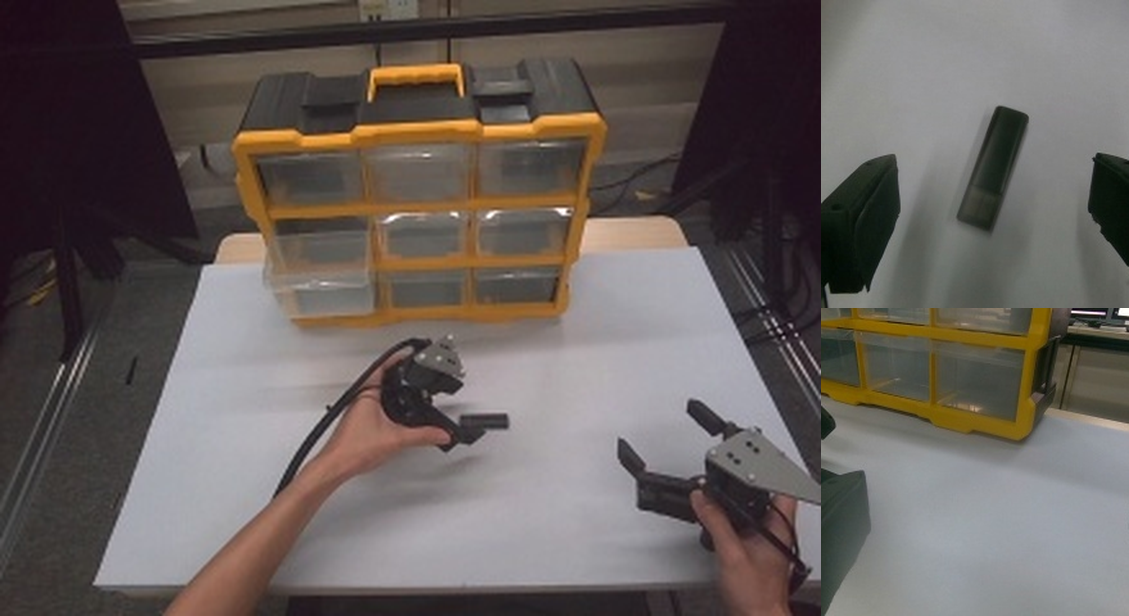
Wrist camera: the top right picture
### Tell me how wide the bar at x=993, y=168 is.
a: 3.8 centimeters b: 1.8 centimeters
b

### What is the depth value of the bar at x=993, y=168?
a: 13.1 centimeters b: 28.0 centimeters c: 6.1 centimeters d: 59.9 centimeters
a

